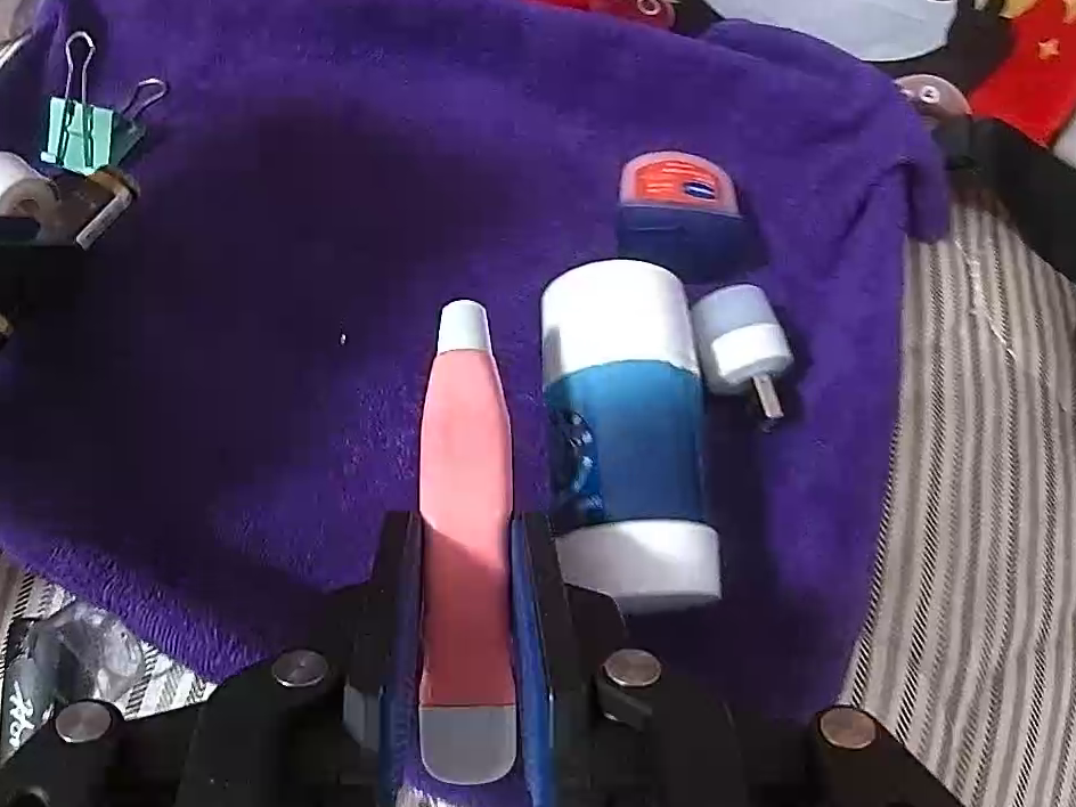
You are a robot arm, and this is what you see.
- Depth-wise, which is further back, the pink tube near (466, 448) or the pink-lidded blue jar near (681, 203)?
- The pink-lidded blue jar.
- Estimate the pink tube near (466, 448)'s real width, not how big it looks in the image.
- Roughly 0.6 inches.
- The small white cap near (740, 340) is how far from the camera?
- Roughly 6.3 inches.
